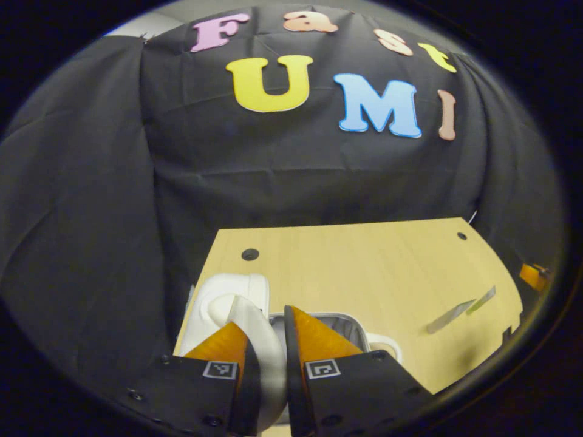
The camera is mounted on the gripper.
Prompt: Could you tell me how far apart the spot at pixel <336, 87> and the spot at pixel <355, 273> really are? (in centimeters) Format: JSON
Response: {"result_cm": 82}

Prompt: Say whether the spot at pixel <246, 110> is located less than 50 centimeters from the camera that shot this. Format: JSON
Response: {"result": false}

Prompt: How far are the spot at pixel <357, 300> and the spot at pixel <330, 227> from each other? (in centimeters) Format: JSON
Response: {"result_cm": 32}

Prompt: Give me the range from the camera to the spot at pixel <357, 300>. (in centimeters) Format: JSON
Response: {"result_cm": 41}

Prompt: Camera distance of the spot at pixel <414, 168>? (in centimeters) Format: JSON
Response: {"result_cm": 76}

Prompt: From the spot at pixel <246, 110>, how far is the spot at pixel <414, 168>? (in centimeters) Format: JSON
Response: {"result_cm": 81}

